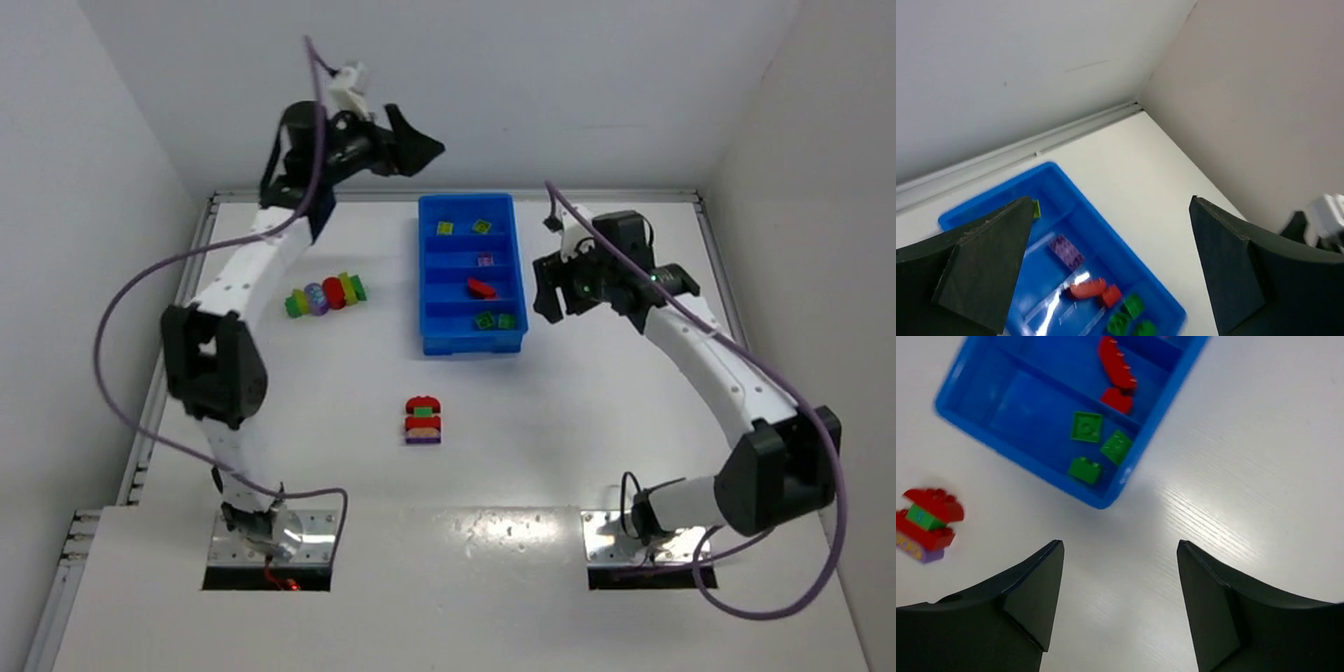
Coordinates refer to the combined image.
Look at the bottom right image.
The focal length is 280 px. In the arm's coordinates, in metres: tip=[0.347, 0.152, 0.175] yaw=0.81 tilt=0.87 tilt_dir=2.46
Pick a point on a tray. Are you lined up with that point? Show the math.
Tray: pixel (1016, 451)
Spot straight below the gripper: (1134, 526)
Error right in the image ≈ -0.108 m
Error up in the image ≈ 0.076 m
Image right, in the arm's axes = (cos(yaw), sin(yaw)) = (cos(0.81), sin(0.81)) = (0.689, 0.724)
Image up, in the arm's axes = (-sin(yaw), cos(yaw)) = (-0.724, 0.689)
Move = error right × image right + error up × image up = -0.108 × (0.689, 0.724) + 0.076 × (-0.724, 0.689) = (-0.129, -0.026) m
New position = tip + move = (0.347, 0.152) + (-0.129, -0.026) = (0.218, 0.126) m
Distance to move = √((-0.129)² + (-0.026)²) = 0.132 m
Lined up (within 0.02 m)? 0.132 ≥ 0.02, so no
